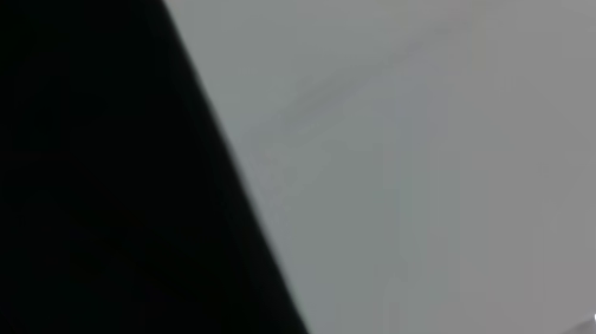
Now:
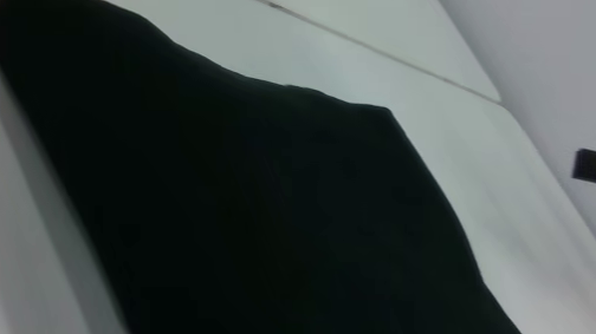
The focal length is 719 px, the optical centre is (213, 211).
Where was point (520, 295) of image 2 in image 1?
out of view
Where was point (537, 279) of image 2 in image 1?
out of view
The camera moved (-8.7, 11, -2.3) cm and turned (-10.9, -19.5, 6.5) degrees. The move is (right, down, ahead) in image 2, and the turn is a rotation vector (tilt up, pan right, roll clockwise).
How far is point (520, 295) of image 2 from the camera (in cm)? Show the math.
Match in image 1: out of view, so can't triangulate
Estimated depth ≈ 51.2 cm
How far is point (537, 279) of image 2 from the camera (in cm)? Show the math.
Match in image 1: out of view, so can't triangulate
Estimated depth ≈ 56.1 cm
